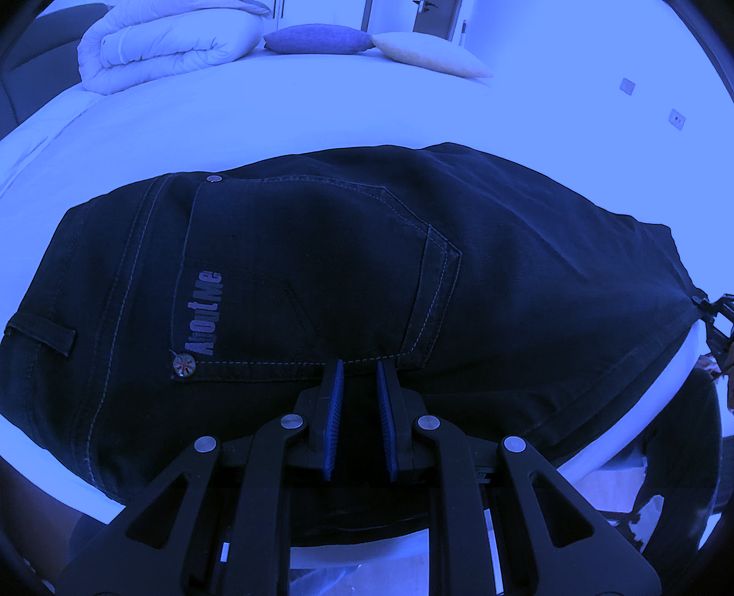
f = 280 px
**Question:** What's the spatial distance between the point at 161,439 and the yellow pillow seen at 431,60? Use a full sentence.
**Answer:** distance from the point at 161,439 to the yellow pillow seen at 431,60 is roughly 105.4 cm

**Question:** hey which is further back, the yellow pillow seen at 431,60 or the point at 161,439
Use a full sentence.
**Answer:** Of the pair the yellow pillow seen at 431,60 and the point at 161,439, the one farther out is the yellow pillow seen at 431,60.

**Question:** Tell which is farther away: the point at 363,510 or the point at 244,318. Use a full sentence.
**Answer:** For the point at 363,510 versus the point at 244,318, the deeper object is the point at 244,318.

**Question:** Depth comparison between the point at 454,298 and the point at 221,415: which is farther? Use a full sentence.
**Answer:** Looking at the point at 454,298 and the point at 221,415, the one further back is the point at 454,298.

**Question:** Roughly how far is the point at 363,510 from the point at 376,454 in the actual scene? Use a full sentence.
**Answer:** The 3D distance between the point at 363,510 and the point at 376,454 comes to 2.8 cm.

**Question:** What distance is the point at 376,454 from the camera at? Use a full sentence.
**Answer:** The point at 376,454 appears at a camera distance of 11.1 cm.

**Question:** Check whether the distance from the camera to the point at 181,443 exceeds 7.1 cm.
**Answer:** Yes

